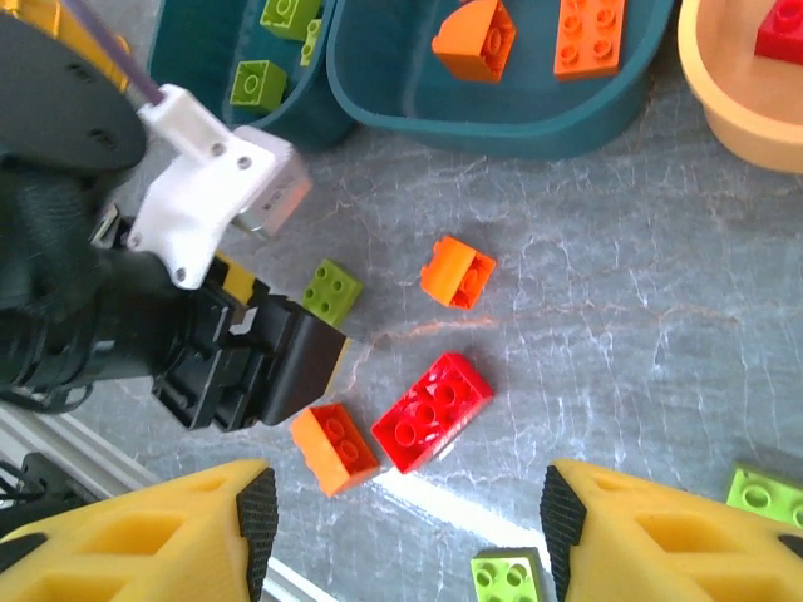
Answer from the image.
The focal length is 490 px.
[request] An arrow in the image starts at the square green brick at (333,291) and ends at the orange lego at (472,43). Ignoring vertical movement, which way does it point, right or left? Format: JSON
[reply] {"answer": "right"}
[request] If tape were laid horizontally from the left edge of the picture, which would it reach only using more tape, the orange brick at (328,438) or the orange lego at (472,43)? Format: JSON
[reply] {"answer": "the orange lego"}
